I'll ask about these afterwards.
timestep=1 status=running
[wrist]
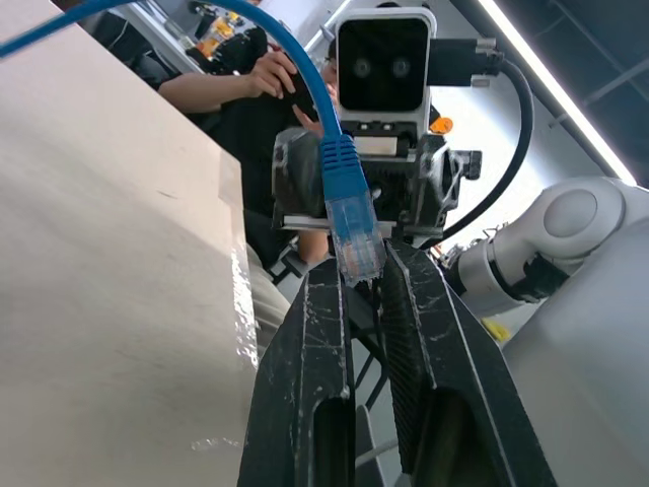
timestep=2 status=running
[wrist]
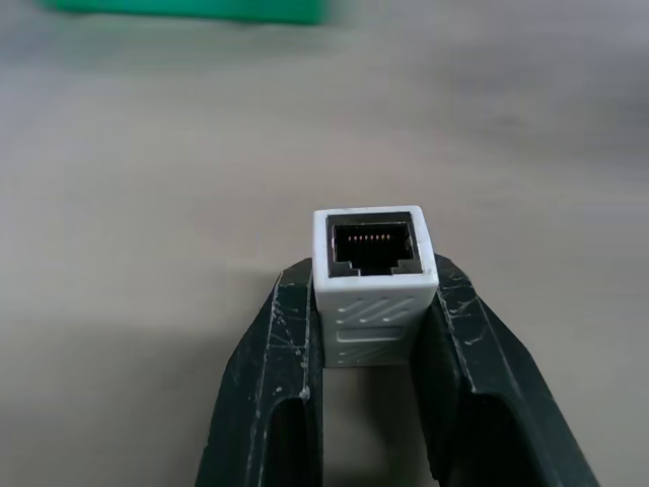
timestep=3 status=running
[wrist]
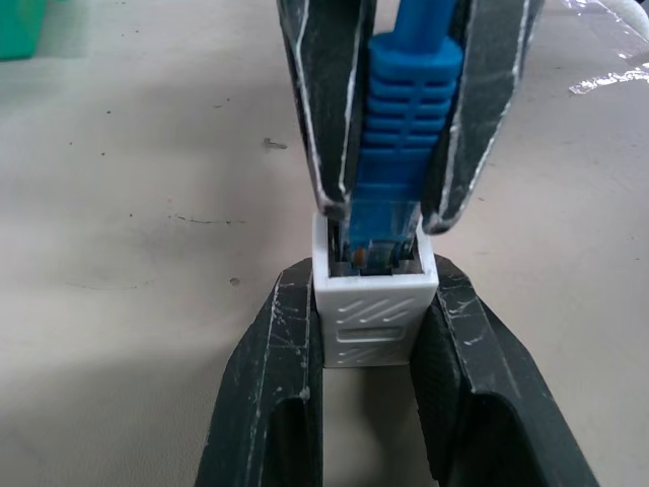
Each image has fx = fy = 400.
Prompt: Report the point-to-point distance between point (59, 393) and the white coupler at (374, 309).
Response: 0.070 meters

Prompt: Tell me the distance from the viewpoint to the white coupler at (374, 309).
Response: 0.072 meters

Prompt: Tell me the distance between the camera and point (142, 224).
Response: 0.112 meters

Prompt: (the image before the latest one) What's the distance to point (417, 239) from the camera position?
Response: 0.075 meters

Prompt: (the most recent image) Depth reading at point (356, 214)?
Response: 0.068 meters

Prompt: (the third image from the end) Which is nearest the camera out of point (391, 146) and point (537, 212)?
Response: point (391, 146)

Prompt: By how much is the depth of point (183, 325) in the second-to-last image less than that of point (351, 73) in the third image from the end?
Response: 0.091 meters

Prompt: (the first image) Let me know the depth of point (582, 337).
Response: 0.209 meters

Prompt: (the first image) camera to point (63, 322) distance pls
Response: 0.209 meters

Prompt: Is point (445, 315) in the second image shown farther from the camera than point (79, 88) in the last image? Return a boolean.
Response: false

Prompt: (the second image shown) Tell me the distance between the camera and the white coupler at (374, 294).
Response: 0.070 meters

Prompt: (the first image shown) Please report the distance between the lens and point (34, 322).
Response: 0.197 meters

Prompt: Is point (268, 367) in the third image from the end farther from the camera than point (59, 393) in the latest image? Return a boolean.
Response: false

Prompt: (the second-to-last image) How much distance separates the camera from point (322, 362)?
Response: 0.087 meters

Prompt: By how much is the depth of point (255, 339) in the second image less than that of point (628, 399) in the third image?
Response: 0.021 meters

